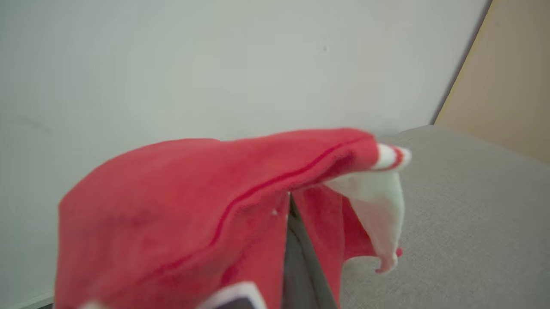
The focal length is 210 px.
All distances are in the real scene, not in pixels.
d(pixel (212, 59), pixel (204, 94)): 60 millimeters
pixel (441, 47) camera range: 624 millimeters
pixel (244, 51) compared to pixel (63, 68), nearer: pixel (63, 68)
